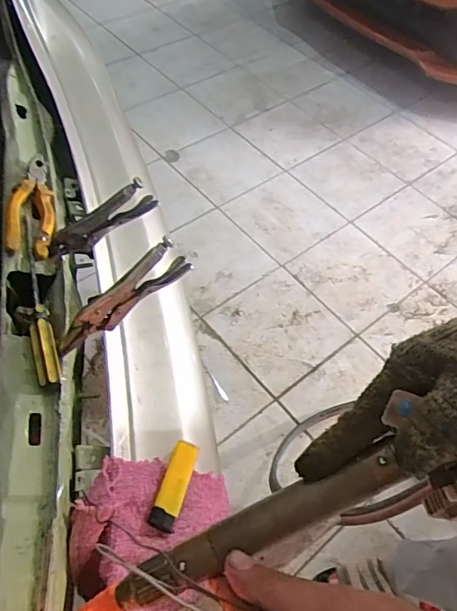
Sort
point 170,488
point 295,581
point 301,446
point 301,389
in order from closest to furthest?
point 295,581 < point 170,488 < point 301,446 < point 301,389

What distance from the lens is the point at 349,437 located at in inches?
11.26

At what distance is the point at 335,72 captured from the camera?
7.883 feet

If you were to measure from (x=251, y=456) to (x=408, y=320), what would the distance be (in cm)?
62.3

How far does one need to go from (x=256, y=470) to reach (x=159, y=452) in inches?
28.20

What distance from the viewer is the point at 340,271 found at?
1.512m

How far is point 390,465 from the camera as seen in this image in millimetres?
283

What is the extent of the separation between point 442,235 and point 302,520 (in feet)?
5.125

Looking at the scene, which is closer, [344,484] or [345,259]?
[344,484]

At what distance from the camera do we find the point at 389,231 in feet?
5.455

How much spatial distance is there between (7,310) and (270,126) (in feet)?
6.073

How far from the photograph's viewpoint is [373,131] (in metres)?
2.010

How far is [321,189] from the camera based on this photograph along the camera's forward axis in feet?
5.904

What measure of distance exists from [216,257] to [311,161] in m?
0.650

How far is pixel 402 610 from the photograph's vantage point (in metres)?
0.228

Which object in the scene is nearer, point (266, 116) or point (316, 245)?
point (316, 245)

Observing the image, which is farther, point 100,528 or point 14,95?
point 14,95

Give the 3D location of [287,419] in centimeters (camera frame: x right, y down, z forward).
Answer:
(14.7, 28.2, 121.0)

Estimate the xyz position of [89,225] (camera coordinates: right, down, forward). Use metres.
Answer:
(-0.151, -0.087, 0.529)

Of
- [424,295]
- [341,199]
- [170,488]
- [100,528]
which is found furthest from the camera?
[341,199]

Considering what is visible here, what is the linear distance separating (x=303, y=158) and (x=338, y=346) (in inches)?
35.29

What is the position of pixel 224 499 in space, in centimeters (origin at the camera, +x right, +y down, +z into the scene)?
(-0.4, 19.1, 48.2)

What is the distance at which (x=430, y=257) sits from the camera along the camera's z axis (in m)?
1.597
